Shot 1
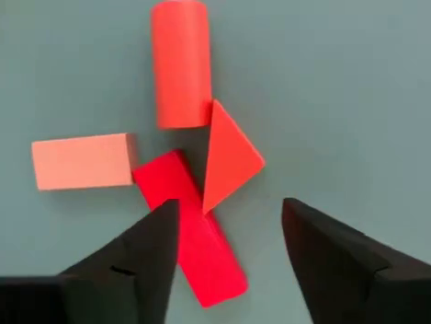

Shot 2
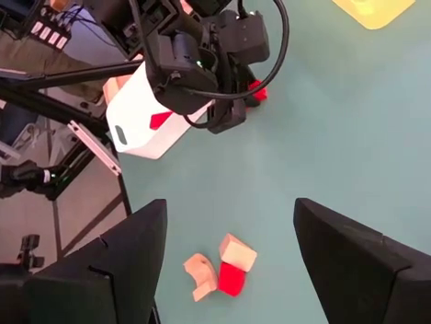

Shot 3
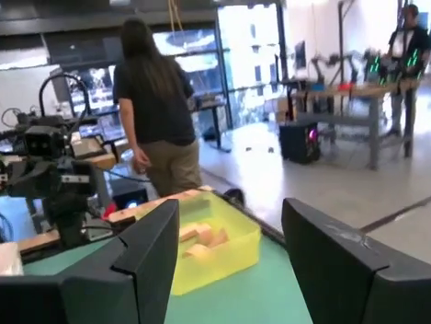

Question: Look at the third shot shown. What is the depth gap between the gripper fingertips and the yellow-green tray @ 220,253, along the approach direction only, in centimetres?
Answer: About 30.9 centimetres.

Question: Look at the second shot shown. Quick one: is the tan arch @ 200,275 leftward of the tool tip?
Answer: Yes

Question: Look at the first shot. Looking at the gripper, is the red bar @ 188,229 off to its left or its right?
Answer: That's left.

